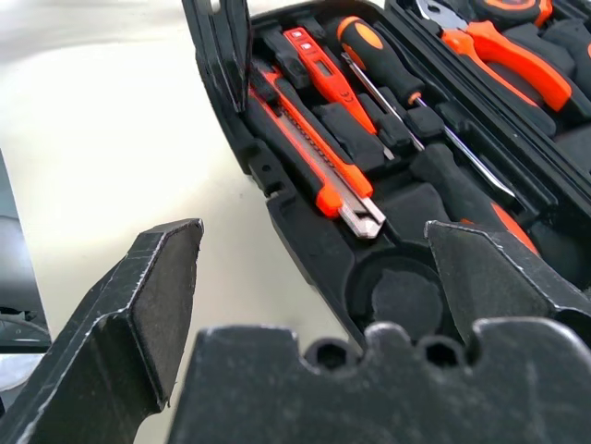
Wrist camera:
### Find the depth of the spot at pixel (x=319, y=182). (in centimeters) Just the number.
19

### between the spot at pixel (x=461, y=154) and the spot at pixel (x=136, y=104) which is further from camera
spot at pixel (x=136, y=104)

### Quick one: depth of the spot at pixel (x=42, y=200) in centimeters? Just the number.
22

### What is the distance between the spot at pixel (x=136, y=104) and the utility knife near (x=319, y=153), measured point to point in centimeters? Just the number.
14

